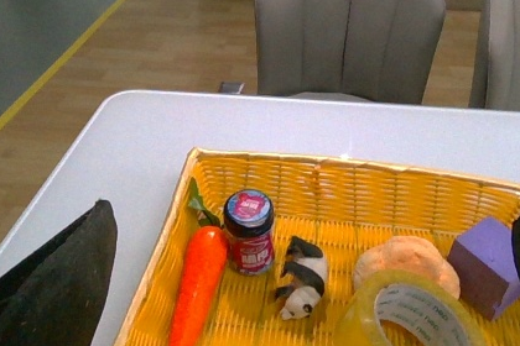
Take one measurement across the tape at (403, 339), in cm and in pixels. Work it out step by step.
Actual size ≈ 11.5 cm
Opposite edges: (334, 339), (483, 339)
Size in the image = 483 - 334 = 149 px
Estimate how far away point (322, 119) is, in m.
0.78
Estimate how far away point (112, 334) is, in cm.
44.8
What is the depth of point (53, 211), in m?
0.59
